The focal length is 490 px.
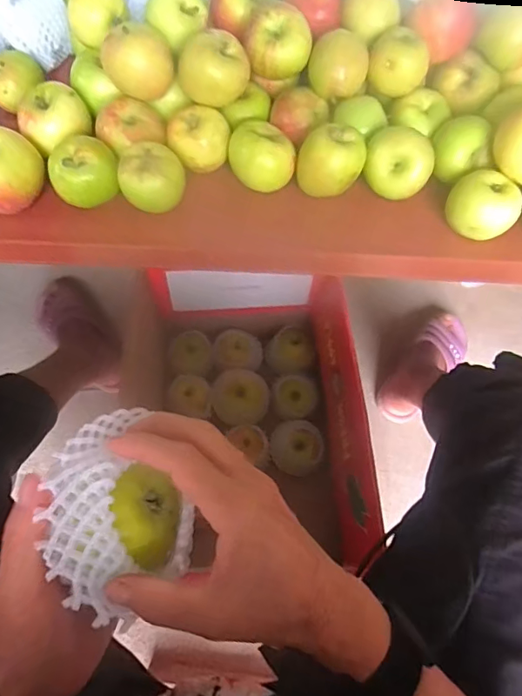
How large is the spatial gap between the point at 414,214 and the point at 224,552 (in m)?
0.405

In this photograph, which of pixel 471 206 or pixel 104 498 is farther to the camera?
pixel 471 206

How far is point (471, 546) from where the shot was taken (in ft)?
1.187

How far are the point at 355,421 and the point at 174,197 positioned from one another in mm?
327

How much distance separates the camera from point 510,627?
0.332 m

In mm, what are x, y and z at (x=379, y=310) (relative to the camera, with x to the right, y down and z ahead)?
(223, -71, 918)

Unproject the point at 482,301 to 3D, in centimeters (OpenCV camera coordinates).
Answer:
(42.2, -8.9, 93.1)

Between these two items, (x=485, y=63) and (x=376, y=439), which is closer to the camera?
(x=485, y=63)

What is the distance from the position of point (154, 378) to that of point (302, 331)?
9.88 inches

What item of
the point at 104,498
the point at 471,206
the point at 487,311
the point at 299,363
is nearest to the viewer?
the point at 104,498

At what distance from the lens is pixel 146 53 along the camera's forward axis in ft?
1.452

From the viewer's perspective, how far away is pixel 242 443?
735mm

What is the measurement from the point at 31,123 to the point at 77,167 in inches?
2.96

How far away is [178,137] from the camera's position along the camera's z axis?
18.37 inches

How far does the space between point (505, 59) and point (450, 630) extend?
52.1cm

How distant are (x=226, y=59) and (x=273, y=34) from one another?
0.052 metres

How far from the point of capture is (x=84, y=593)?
21.9cm

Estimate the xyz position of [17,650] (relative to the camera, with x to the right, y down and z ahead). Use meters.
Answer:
(-0.113, 0.140, 0.227)

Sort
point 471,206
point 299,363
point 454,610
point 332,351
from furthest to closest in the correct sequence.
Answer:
point 299,363, point 332,351, point 471,206, point 454,610

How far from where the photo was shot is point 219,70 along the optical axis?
1.470 ft

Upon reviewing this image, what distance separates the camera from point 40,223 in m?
0.505

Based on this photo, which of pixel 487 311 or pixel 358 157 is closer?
pixel 358 157

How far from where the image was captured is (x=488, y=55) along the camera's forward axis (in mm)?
495
